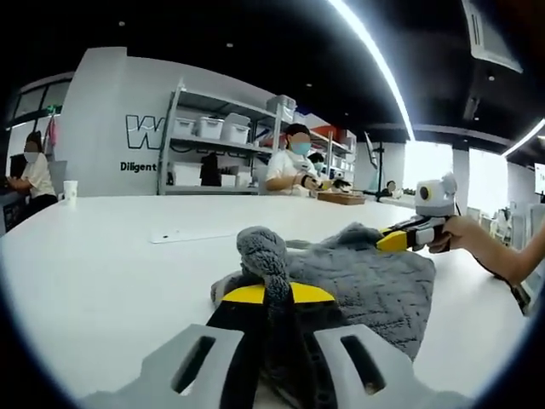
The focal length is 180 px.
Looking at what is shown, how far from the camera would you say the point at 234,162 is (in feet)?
9.277

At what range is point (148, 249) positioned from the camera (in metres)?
0.219

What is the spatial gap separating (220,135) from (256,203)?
1699 mm

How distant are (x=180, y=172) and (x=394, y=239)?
2.169 m

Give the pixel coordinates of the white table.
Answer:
(101, 273)

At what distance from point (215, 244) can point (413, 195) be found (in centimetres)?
394.5

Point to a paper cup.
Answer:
(70, 189)

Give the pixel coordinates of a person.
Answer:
[34, 174]

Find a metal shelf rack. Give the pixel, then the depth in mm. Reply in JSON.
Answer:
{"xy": [223, 141], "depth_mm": 1990}

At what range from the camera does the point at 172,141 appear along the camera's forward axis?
1.844m

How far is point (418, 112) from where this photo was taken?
9.529ft

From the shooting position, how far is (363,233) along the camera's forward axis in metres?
0.232

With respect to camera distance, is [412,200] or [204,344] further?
[412,200]

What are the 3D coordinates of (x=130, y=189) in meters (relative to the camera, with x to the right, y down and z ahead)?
(-1.916, -0.192, 1.817)

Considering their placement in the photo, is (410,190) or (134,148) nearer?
(134,148)

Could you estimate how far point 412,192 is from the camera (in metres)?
2.982

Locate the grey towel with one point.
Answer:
[365, 277]

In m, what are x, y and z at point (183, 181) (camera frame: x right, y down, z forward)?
(-1.096, -0.274, 1.943)

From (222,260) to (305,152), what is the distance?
146.2cm

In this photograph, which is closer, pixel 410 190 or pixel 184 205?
pixel 184 205

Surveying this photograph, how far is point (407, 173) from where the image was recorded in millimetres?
4318

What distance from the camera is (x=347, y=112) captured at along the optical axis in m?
3.793
